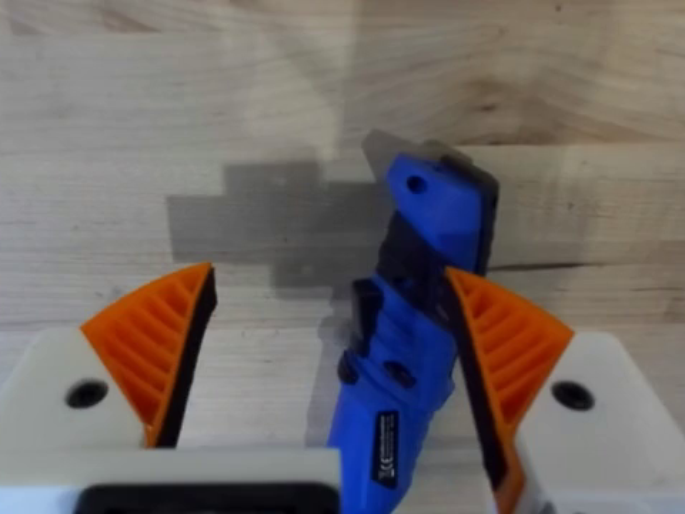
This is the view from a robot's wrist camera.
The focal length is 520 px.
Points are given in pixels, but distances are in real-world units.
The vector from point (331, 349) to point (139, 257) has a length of 0.106 m.
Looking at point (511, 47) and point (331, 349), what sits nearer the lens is point (511, 47).
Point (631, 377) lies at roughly 0.116 m from the camera.
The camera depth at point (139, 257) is 0.242 m.
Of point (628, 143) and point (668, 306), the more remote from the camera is point (668, 306).
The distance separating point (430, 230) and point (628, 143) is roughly 0.090 m.
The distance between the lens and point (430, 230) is 0.201 m.
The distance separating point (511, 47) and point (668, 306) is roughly 0.149 m.
